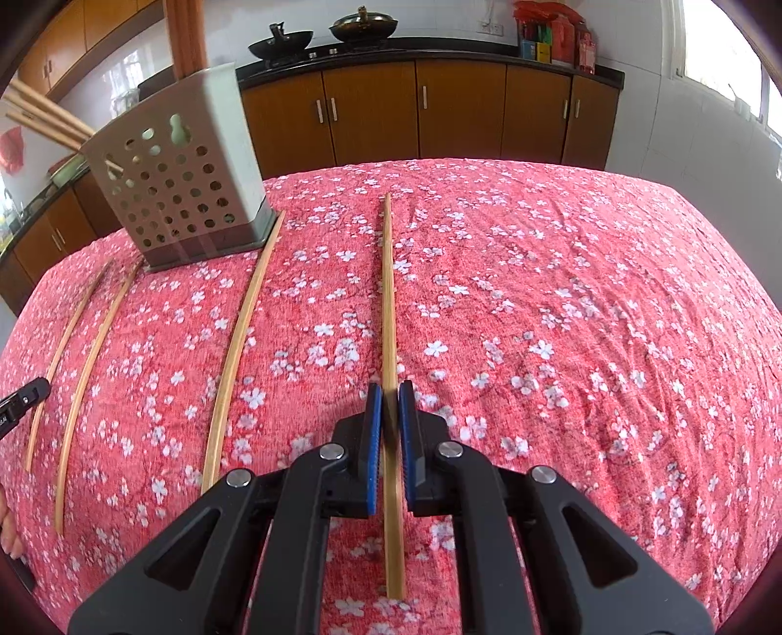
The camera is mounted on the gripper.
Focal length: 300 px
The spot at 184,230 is 3.1 cm above the tabletop.
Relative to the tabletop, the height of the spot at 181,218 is 4.2 cm.
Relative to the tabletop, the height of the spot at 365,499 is 4.7 cm.
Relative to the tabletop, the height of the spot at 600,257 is 0.0 cm.
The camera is 12.1 cm above the tabletop.
